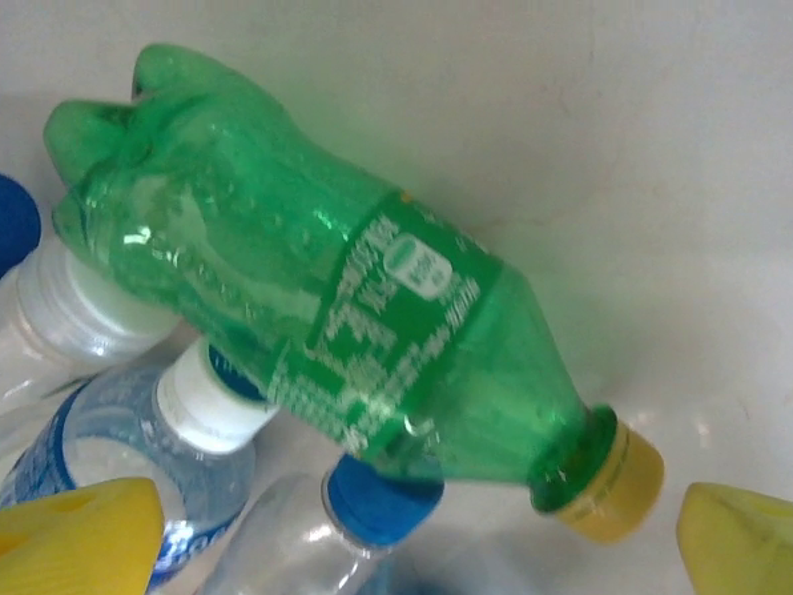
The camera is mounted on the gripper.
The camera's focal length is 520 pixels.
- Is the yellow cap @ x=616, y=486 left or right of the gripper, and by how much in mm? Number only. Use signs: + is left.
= -45
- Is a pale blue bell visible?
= No.
